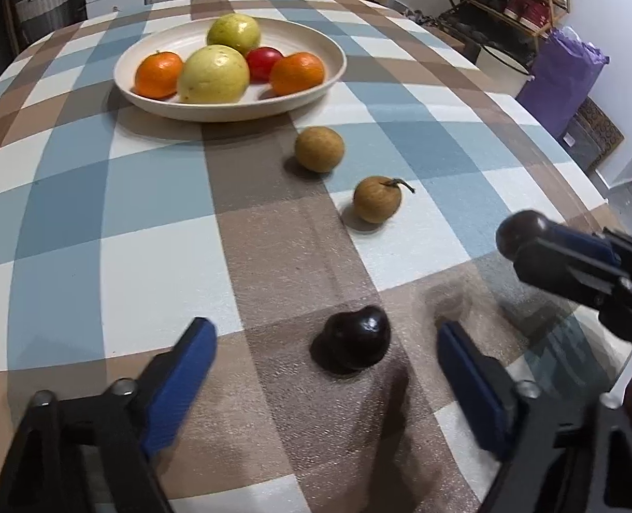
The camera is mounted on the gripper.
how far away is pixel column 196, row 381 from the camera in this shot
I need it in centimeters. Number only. 9.2
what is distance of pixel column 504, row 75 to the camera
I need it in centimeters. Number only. 94.3
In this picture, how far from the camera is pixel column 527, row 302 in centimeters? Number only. 16.2
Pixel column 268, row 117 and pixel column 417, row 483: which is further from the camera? pixel column 268, row 117
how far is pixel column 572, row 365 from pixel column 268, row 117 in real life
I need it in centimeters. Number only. 26.6
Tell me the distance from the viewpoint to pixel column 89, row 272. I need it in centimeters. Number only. 13.1
